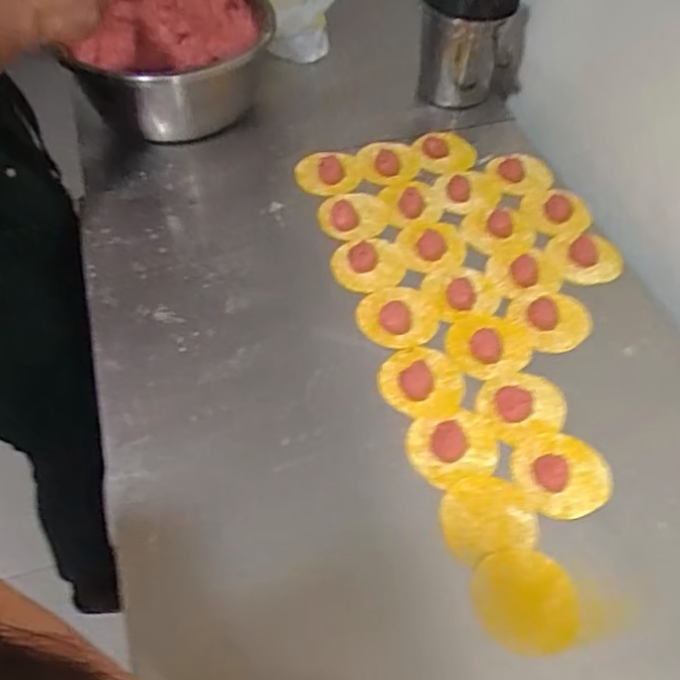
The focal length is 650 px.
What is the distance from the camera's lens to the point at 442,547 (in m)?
0.545

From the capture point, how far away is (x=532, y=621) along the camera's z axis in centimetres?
50.4

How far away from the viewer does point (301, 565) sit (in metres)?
0.537

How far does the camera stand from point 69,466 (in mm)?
1014

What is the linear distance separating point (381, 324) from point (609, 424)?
0.809ft

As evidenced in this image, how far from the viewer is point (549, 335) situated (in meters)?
0.684

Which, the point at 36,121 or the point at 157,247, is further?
the point at 36,121

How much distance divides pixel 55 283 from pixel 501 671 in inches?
24.88

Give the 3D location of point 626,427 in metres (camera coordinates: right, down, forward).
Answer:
(0.277, 0.085, 0.623)

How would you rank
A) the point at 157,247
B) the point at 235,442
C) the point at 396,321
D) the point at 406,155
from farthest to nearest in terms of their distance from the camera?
the point at 406,155, the point at 157,247, the point at 396,321, the point at 235,442

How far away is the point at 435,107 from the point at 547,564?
0.663 metres

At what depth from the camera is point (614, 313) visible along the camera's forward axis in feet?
2.273

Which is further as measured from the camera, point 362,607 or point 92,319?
point 92,319

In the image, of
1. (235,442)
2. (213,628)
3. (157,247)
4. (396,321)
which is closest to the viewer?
(213,628)

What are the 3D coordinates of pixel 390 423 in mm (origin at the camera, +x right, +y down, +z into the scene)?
(48, 80, 621)

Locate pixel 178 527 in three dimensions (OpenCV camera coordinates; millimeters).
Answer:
(-139, 162, 556)

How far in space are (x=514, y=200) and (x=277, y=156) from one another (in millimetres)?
314

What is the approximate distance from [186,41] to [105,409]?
19.87 inches

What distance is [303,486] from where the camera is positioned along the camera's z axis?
0.572 metres

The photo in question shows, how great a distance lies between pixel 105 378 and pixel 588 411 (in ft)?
1.583

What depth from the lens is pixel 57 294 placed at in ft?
2.555

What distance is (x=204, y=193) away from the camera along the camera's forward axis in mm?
829

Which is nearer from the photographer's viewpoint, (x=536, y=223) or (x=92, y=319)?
(x=92, y=319)
